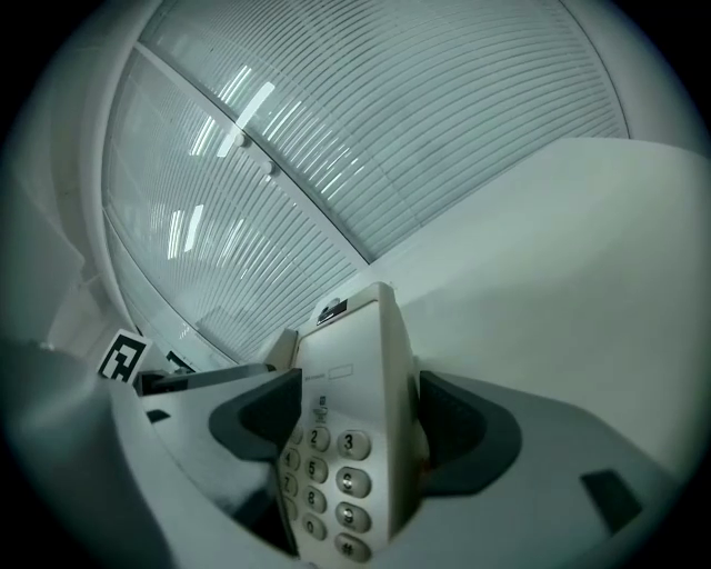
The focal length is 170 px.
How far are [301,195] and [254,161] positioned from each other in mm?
145

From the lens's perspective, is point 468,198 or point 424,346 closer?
point 424,346

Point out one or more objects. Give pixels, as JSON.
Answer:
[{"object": "number keys", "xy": [353, 483]}]

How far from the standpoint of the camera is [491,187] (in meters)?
0.265

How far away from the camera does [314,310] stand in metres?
0.465

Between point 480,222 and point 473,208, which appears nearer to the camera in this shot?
point 480,222

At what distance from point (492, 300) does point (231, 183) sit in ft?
1.978

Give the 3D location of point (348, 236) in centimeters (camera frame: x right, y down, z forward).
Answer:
(-2.1, -11.8, 40.3)

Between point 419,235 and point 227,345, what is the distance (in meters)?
1.162

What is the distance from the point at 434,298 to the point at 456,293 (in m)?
0.026

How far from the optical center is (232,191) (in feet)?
1.227

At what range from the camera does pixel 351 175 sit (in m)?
0.333

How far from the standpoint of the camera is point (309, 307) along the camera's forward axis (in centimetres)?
56.4

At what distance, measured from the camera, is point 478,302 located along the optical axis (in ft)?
0.465

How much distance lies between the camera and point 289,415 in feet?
0.226

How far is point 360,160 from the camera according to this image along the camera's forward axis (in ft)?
1.030

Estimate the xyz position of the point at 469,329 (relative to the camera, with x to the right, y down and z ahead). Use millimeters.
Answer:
(101, 41, 131)
